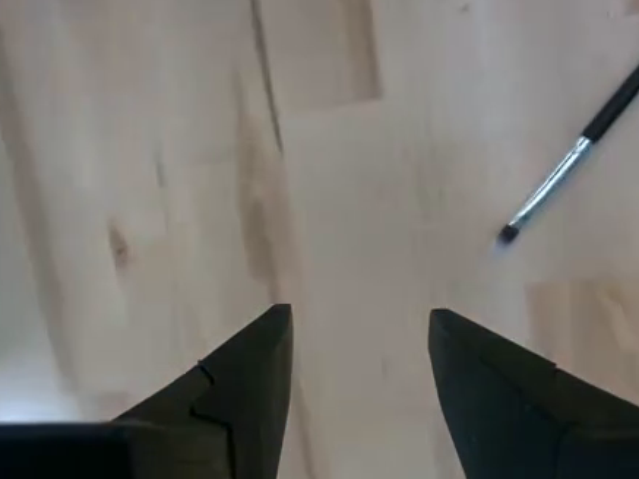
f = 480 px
Compute the depth of the brushes seen at [607, 116] in camera coordinates. In mm, please. A rough figure will do. -> 168 mm
The spot at pixel [467, 227] — depth, in mm? A rough figure will do. -> 184 mm
Of the spot at pixel [493, 441] and the spot at pixel [129, 279], which lies nearer to the camera? -> The spot at pixel [493, 441]
i need the depth for the spot at pixel [25, 232]
In mm, please. A rough figure will do. -> 225 mm
